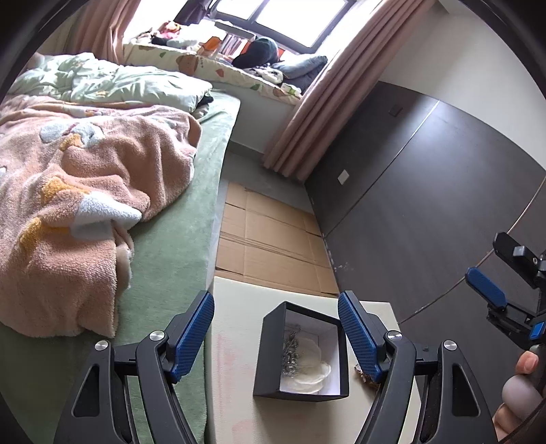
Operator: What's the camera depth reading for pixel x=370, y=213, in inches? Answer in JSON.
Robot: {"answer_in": 42.1}
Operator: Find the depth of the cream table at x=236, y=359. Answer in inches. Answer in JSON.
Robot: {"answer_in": 8.8}
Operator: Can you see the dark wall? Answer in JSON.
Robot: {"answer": true}
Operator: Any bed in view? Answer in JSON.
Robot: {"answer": true}
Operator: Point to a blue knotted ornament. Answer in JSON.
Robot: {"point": null}
